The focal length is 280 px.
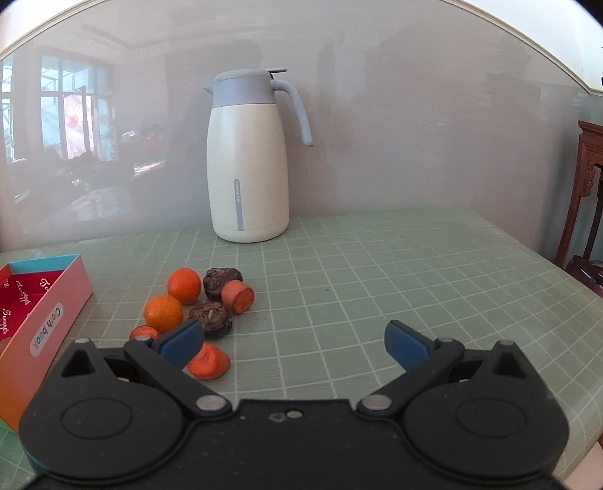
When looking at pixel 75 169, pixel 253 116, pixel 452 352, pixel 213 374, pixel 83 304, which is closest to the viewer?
pixel 452 352

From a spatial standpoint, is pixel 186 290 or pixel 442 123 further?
pixel 442 123

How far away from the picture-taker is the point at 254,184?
393 mm

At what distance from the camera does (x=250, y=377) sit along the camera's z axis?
20.8 cm

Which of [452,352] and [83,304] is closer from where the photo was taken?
[452,352]

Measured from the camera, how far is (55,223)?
0.470 metres

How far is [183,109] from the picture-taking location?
0.436 metres

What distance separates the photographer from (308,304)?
293mm

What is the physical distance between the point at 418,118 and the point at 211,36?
1.451 feet

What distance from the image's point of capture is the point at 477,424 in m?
0.042

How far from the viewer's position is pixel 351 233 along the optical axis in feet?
1.502

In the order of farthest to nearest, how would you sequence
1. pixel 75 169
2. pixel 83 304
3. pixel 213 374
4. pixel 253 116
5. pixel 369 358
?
pixel 75 169 → pixel 253 116 → pixel 83 304 → pixel 369 358 → pixel 213 374

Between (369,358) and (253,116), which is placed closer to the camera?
(369,358)

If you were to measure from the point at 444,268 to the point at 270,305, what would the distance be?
0.787ft

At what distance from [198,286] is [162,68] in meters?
0.419

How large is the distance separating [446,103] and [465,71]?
11.5 cm

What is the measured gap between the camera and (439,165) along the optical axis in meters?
0.546

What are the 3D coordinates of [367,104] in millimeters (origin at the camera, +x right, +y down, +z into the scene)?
(140, -292, 475)

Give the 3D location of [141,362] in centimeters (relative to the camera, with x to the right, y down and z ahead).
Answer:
(-4.5, 3.1, 6.9)

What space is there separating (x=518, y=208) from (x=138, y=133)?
98.6cm

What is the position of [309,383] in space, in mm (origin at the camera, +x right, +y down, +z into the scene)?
(11, 99, 202)

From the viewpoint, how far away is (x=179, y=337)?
0.103m

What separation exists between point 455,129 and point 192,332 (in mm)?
656
